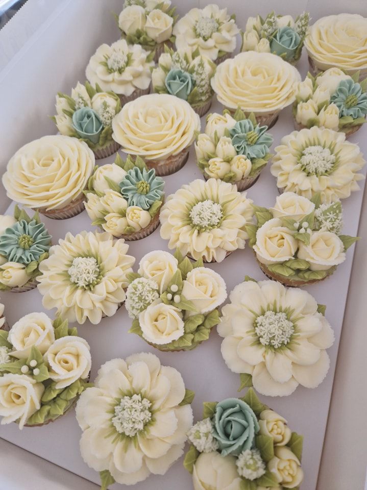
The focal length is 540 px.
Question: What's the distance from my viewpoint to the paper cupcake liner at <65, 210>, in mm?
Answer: In camera coordinates, the paper cupcake liner at <65, 210> has a depth of 444 millimeters.

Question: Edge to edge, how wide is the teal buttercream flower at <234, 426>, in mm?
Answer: The width of the teal buttercream flower at <234, 426> is 35 millimeters.

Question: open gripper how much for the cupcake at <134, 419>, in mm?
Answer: The cupcake at <134, 419> has a width of 73 millimeters.

